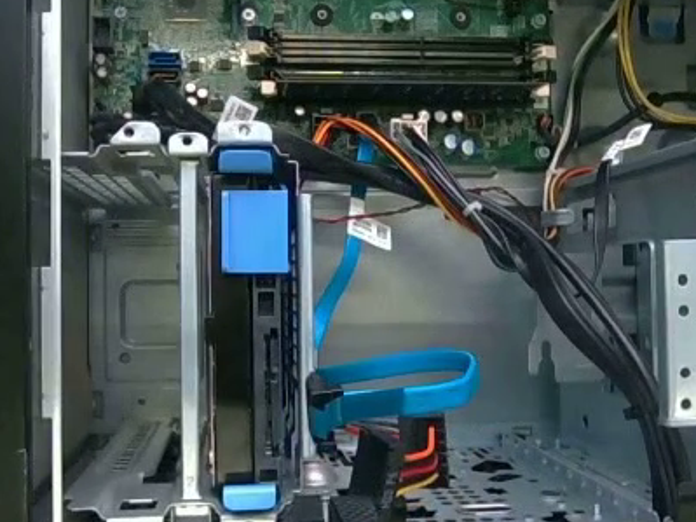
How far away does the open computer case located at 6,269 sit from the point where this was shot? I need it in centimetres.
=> It's roughly 18.9 centimetres from the lens.
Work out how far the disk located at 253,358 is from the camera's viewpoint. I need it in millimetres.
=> Depth: 221 millimetres.
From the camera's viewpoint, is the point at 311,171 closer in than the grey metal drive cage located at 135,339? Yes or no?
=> yes
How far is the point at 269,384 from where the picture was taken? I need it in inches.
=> About 8.7 inches.
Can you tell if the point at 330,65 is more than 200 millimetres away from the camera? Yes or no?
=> yes
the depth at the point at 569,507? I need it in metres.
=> 0.277 metres.
